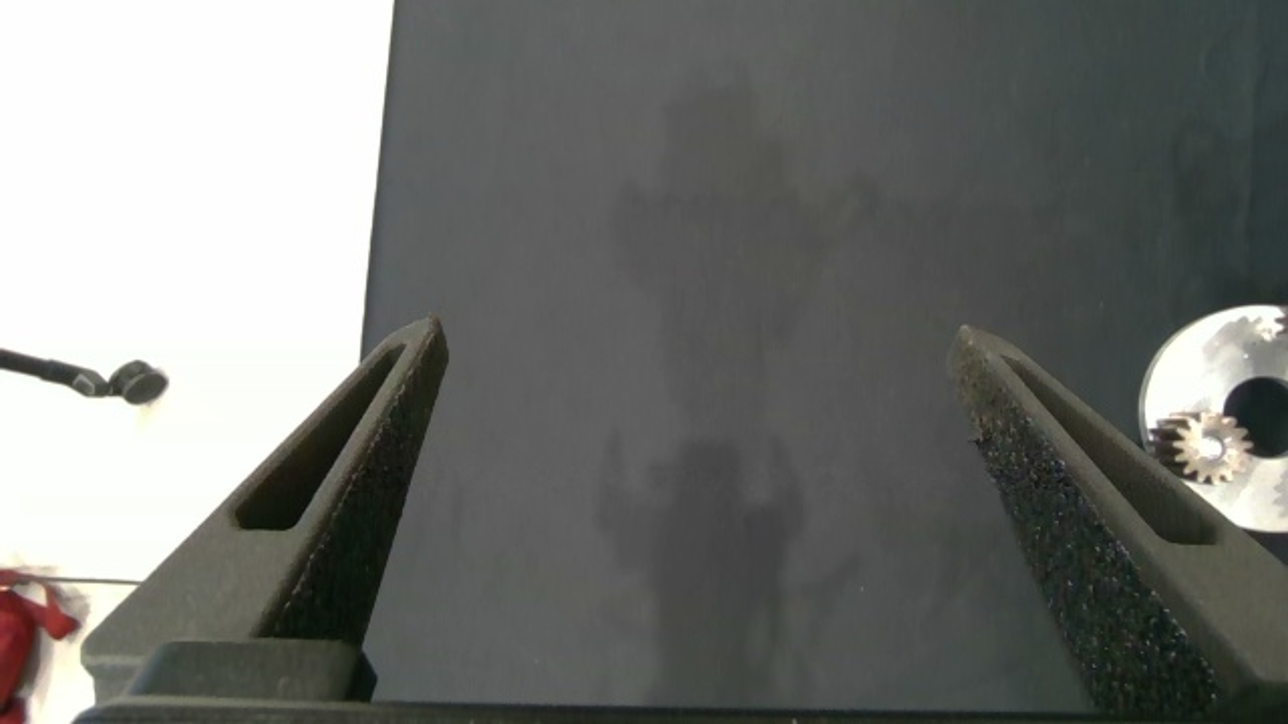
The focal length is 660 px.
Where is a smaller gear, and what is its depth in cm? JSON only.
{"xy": [1200, 439], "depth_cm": 39.1}
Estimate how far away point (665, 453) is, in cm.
45.1
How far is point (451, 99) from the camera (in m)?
0.494
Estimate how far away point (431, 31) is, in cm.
50.3
